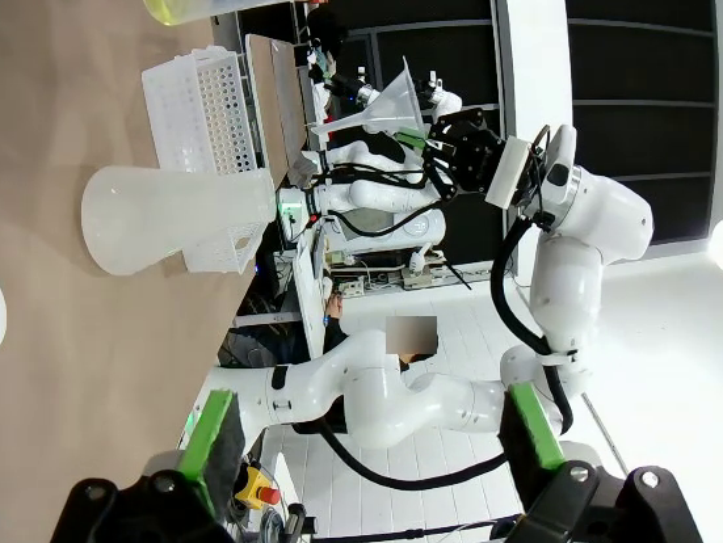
Determine the additional camera distance of pixel (655, 265) over pixel (323, 328). (Unit: meters) Reply in plain English.

Pixel (655, 265) is farther by 2.38 m.

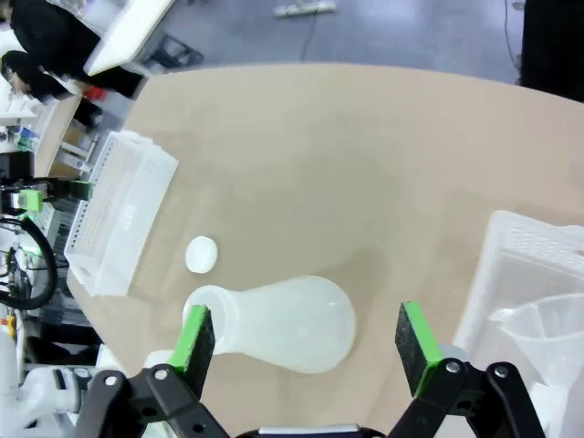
Determine the additional camera distance of pixel (369, 27) over pixel (149, 377). (Unit: meters) Reply in plain English.

Pixel (369, 27) is farther by 1.46 m.

